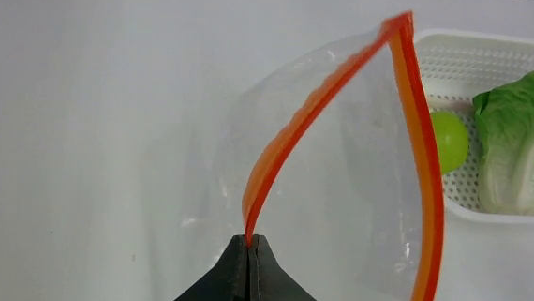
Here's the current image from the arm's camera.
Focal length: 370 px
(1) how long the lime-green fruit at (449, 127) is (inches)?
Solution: 2.5 in
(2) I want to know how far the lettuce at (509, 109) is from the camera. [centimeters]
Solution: 43.9 cm
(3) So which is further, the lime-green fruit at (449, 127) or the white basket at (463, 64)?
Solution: the white basket
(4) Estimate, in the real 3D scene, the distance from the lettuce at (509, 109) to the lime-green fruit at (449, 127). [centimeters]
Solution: 10.4 cm
